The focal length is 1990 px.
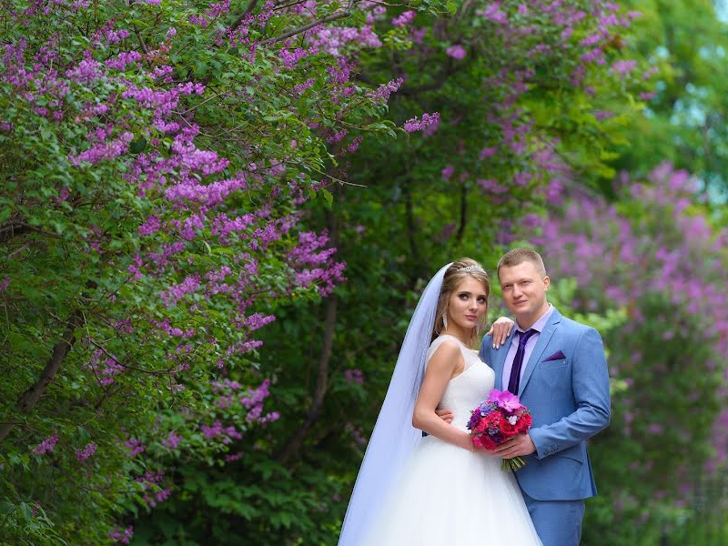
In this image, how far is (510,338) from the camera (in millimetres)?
9419

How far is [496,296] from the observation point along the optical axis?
16048 millimetres

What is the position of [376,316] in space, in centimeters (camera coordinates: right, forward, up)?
(10, 1666, -36)

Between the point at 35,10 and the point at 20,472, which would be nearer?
the point at 35,10

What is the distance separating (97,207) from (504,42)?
28.3ft

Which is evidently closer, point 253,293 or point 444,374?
point 444,374

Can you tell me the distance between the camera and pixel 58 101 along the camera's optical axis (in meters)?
6.87

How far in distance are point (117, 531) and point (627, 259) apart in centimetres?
1908

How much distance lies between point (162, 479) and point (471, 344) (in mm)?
3388

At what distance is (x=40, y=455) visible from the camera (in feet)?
30.0

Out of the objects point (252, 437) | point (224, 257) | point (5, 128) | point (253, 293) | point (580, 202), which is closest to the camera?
point (5, 128)

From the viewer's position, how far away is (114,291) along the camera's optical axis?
24.4ft

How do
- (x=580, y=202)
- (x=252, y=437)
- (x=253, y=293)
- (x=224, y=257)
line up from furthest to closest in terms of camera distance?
1. (x=580, y=202)
2. (x=252, y=437)
3. (x=253, y=293)
4. (x=224, y=257)

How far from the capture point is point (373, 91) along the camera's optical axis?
30.4ft

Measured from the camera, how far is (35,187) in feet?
23.6

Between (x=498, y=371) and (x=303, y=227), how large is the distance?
5.11m

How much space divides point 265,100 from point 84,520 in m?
2.83

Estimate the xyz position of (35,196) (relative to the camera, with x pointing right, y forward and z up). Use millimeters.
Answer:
(-1122, 6814, 263)

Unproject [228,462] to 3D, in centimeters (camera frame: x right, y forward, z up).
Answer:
(-105, 1555, -148)

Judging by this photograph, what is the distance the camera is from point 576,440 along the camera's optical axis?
8.53 metres

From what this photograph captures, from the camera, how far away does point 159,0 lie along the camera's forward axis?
26.3ft

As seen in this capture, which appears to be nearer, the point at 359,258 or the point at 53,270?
the point at 53,270

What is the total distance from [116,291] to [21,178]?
0.65 m
